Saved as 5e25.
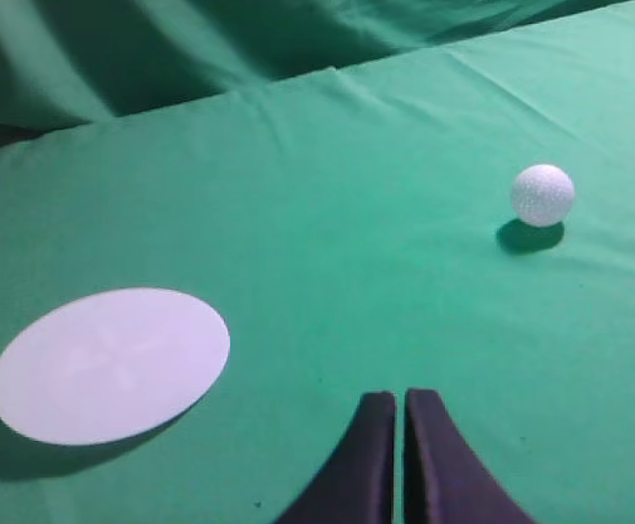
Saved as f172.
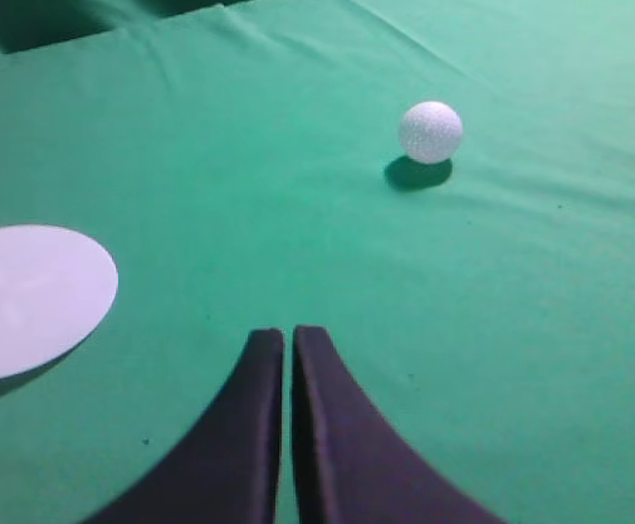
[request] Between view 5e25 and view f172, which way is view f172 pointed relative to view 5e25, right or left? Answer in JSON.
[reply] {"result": "right"}
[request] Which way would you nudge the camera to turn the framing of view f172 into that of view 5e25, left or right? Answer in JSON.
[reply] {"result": "left"}
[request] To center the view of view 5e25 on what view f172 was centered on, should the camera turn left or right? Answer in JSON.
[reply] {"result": "right"}
